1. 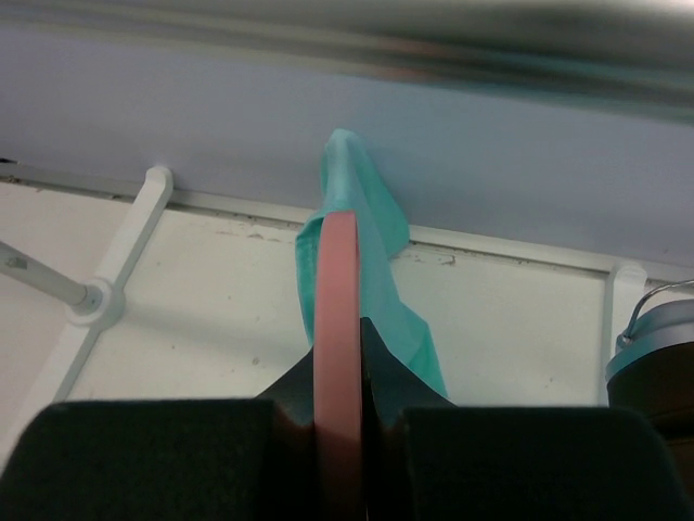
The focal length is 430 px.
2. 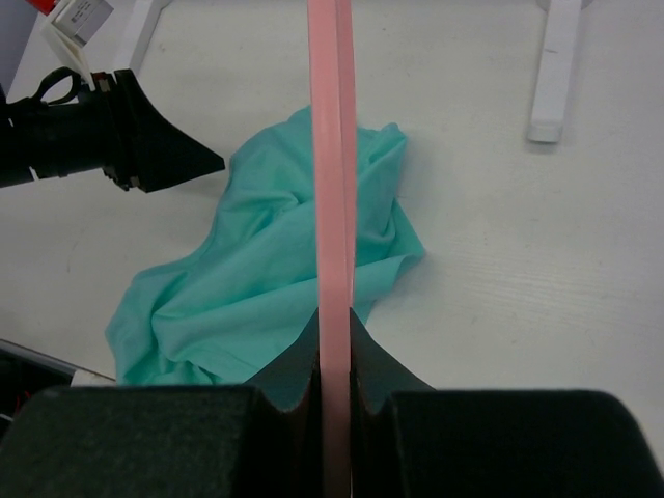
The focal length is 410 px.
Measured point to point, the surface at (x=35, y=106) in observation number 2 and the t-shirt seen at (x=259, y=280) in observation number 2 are 228 mm apart.
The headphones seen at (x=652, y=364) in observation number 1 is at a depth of 167 mm.
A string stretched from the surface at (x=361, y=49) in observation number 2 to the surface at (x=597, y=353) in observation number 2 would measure 415 mm.
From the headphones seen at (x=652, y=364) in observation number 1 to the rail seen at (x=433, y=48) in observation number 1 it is 238 mm.
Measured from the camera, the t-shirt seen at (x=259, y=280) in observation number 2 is 395 mm away.
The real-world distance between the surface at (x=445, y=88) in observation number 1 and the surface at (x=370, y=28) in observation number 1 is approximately 72 mm.
